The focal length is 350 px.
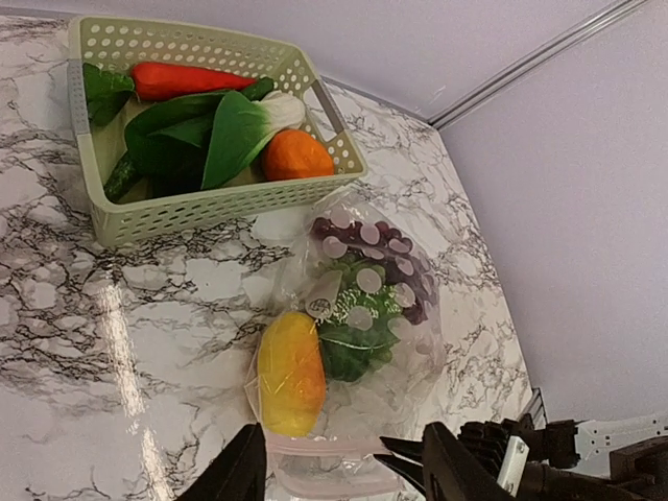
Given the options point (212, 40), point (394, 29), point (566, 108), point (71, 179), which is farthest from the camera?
point (566, 108)

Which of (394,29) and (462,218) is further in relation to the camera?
(462,218)

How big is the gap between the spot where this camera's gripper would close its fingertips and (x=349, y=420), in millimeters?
284

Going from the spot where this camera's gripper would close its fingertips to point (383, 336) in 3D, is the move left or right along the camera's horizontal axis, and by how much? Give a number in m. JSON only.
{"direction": "right", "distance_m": 0.040}

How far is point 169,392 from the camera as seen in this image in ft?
0.80

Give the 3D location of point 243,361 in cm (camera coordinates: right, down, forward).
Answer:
(-8.7, 9.3, 29.9)

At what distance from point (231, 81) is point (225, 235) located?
0.626 ft

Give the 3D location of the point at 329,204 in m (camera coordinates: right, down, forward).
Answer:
(-0.014, -0.068, 0.446)

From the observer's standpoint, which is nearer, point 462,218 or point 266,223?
point 266,223

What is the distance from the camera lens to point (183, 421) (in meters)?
0.24

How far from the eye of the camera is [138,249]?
10.62 inches

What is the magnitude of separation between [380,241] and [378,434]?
222 millimetres

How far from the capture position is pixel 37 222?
21.2cm

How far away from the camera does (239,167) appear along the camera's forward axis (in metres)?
0.29

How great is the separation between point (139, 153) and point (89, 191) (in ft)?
0.27

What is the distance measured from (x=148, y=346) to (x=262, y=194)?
0.16 meters

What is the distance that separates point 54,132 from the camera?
239mm

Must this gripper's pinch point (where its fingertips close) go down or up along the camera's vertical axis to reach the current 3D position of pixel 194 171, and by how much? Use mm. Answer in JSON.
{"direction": "up", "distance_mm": 125}

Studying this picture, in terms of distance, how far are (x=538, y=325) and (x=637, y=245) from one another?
0.29m

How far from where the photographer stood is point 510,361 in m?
0.66

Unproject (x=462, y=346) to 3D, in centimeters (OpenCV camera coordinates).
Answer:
(20.4, 14.7, 55.0)

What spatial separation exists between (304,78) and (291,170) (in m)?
0.14

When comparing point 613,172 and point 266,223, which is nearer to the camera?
point 266,223

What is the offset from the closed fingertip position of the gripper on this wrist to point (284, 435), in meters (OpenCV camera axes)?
(-0.048, 0.095, 0.173)

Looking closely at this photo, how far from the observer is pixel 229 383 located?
28.2cm

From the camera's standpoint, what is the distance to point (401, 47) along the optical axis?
1.904 feet

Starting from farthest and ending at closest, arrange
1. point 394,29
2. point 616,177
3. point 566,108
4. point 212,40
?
point 566,108, point 616,177, point 394,29, point 212,40
